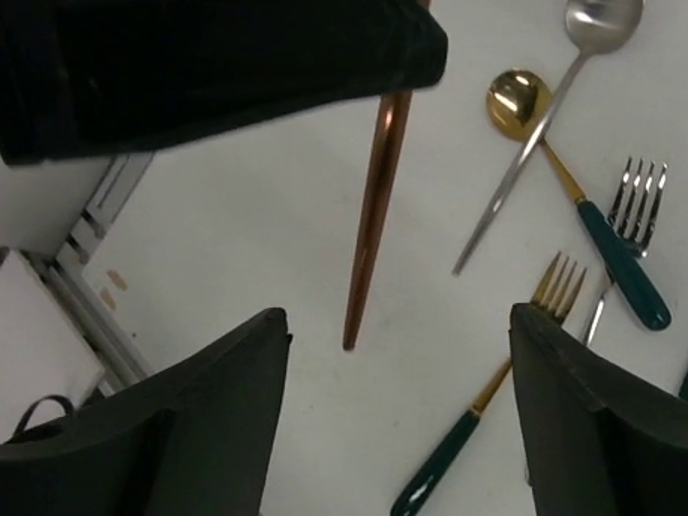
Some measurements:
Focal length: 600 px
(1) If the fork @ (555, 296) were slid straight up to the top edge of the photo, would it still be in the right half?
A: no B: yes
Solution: B
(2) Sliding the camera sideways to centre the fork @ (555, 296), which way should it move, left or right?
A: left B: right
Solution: B
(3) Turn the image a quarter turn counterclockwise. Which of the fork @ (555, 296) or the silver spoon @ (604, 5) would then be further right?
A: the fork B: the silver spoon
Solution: A
